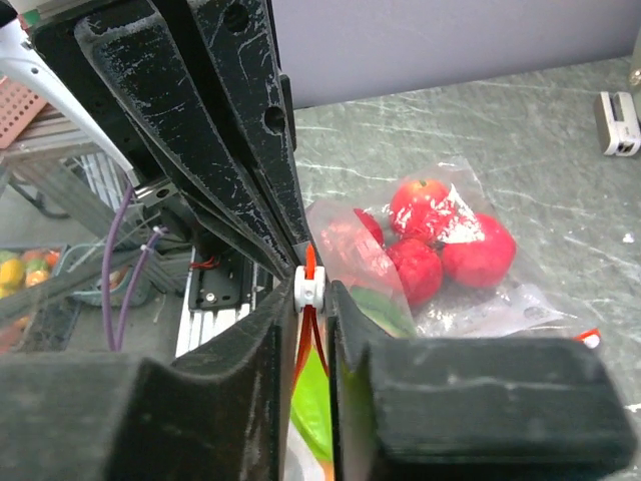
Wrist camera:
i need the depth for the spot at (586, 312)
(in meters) Approximately 0.425 meters.
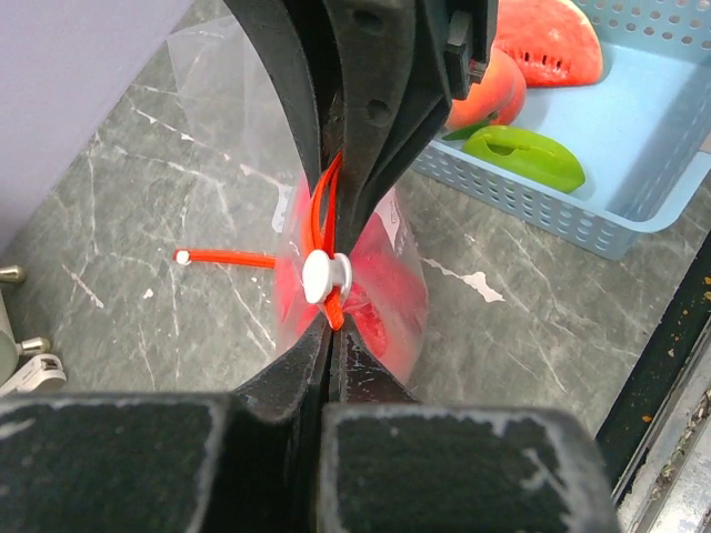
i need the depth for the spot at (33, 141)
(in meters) Approximately 0.566 meters.
